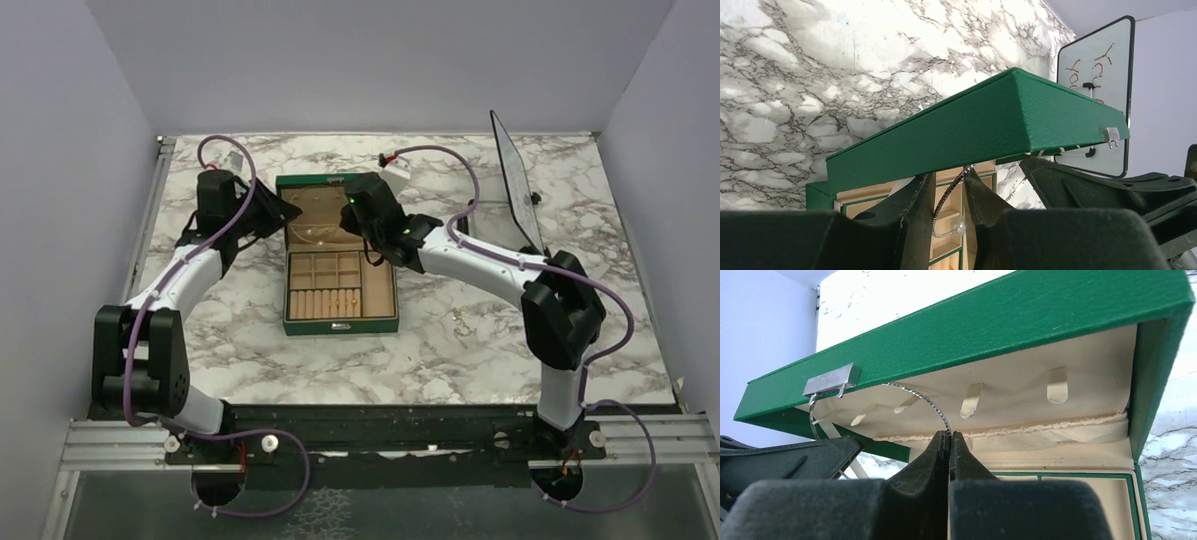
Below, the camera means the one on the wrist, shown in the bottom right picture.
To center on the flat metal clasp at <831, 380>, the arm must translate left.
